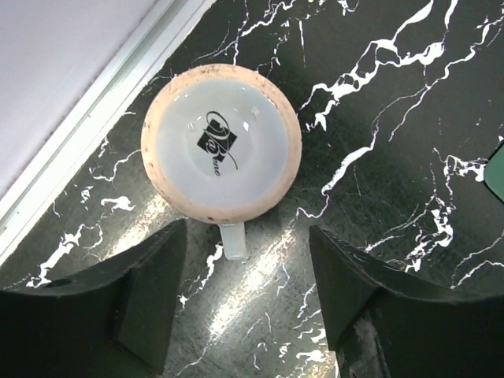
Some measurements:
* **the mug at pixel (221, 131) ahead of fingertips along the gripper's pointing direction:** 2 centimeters.
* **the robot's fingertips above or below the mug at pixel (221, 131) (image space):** Below.
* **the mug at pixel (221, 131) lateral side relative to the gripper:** Left.
